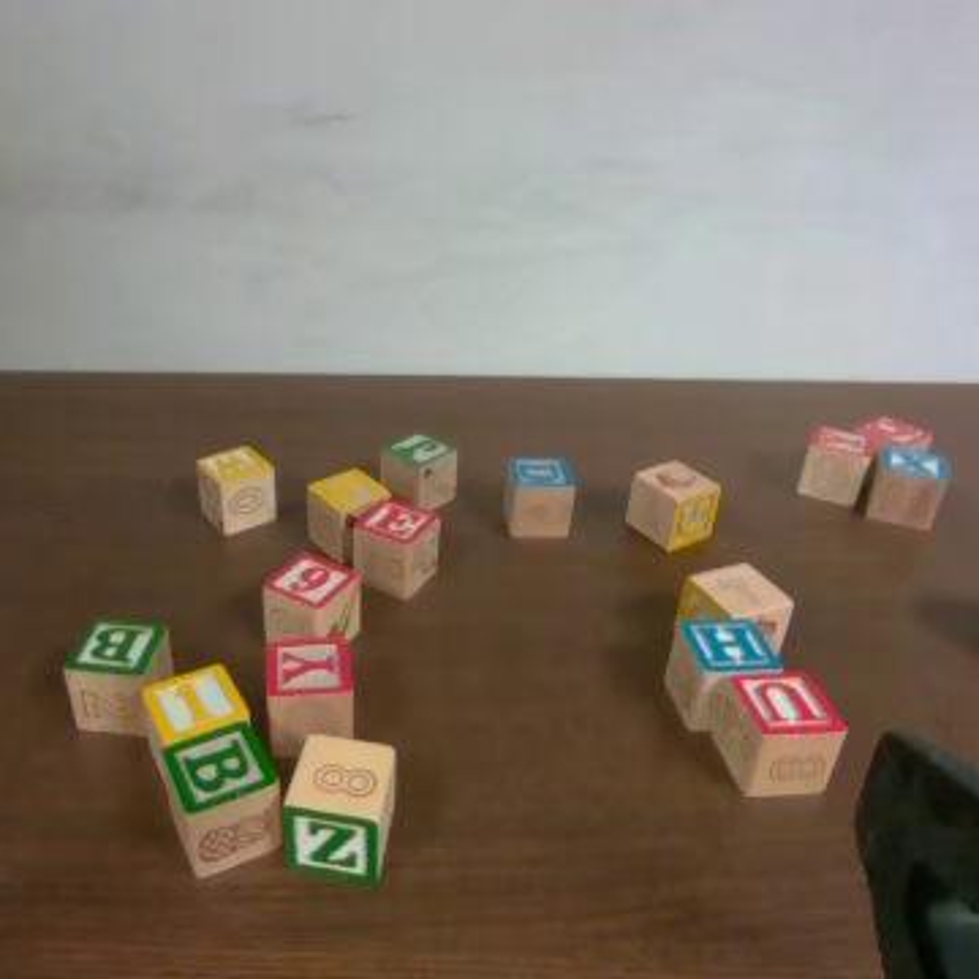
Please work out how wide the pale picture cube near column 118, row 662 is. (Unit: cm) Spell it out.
three centimetres
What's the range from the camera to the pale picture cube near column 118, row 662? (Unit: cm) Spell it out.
thirty-two centimetres
